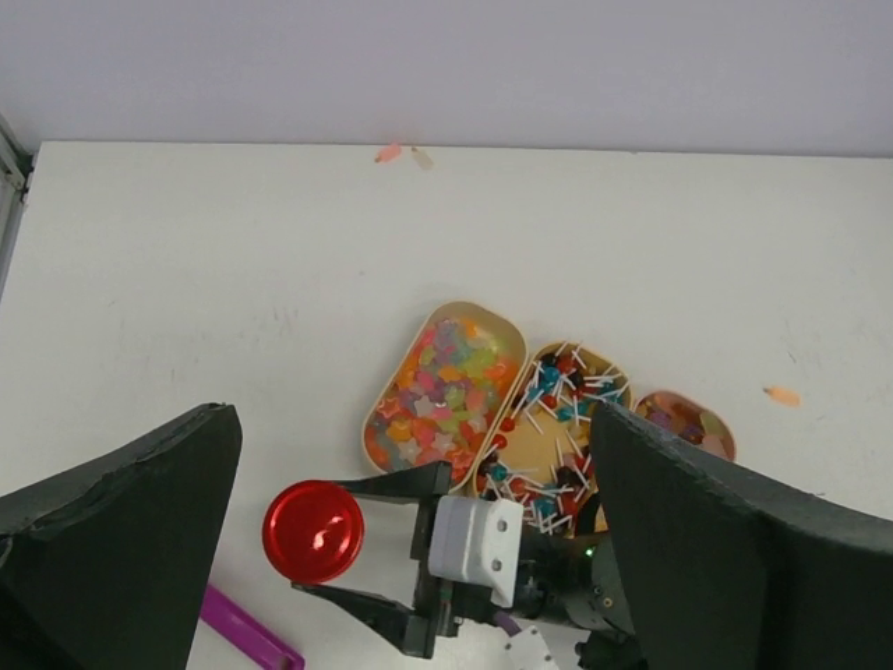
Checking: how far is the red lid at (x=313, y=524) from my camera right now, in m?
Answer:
0.377 meters
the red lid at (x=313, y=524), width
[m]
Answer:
0.062 meters
